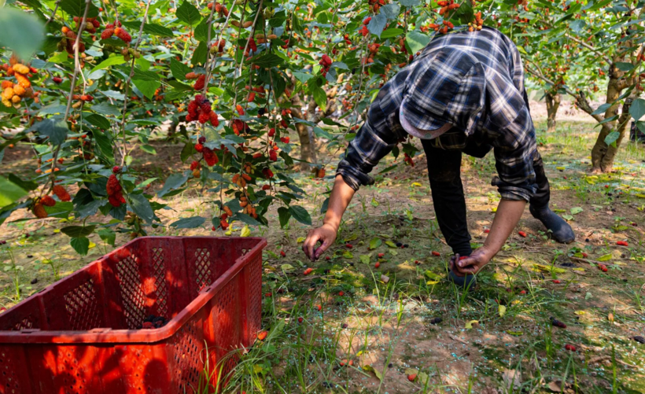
Between the spot at pixel (458, 297) and the black boot at pixel (554, 224), the object deeper in the scene is the black boot at pixel (554, 224).
From the camera's viewpoint, the farther of the black pant at pixel (455, 195) and the head covering at pixel (444, 92) is the black pant.
The z-distance from the camera to the spot at pixel (452, 107) is 1.62 m.
The picture puts the spot at pixel (514, 191) at a depth of 1.79 m.
The real-world distance between the black boot at pixel (554, 224) and the head covering at pixel (444, 92) is approximately 1.60 m.
